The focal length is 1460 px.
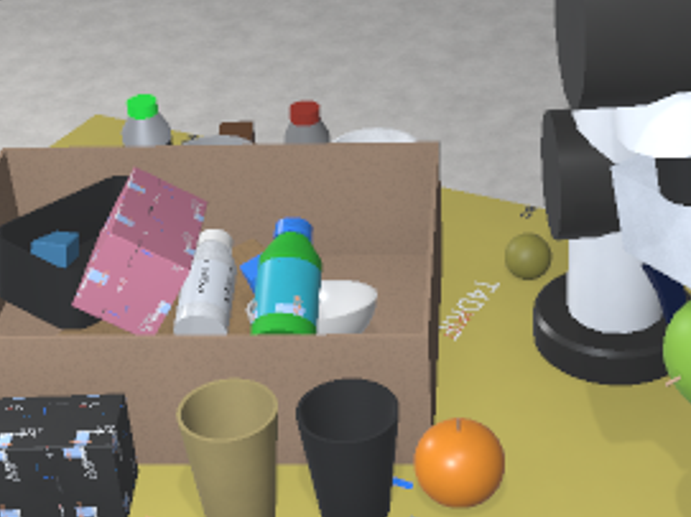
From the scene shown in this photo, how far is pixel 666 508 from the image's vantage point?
1.061 m

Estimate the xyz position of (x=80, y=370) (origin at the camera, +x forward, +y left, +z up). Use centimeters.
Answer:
(109.6, 19.7, -8.4)

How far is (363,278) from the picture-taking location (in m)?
1.338

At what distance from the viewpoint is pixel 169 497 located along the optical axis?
1.106m

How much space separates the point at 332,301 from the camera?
1231 millimetres

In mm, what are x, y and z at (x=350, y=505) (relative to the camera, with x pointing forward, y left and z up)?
(1042, -4, -176)

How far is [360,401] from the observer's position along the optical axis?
106.8 cm

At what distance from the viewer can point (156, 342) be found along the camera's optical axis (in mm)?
1076

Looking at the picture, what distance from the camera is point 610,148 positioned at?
1.095 m

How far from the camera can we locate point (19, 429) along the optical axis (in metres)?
1.064
